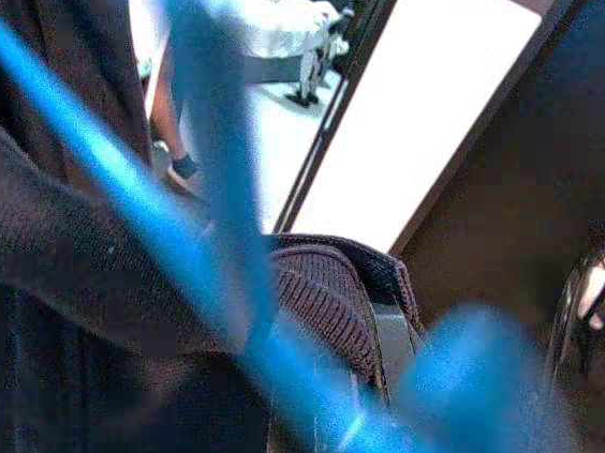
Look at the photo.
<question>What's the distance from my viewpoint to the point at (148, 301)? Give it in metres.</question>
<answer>0.067 metres</answer>
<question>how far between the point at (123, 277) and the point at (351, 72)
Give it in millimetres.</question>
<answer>1128 millimetres</answer>
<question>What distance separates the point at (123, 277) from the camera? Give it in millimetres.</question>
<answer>68 millimetres</answer>
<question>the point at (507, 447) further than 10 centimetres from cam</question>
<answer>no</answer>
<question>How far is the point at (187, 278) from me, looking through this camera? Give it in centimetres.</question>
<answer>6.3 centimetres</answer>
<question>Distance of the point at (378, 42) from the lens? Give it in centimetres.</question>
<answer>106.1 centimetres</answer>
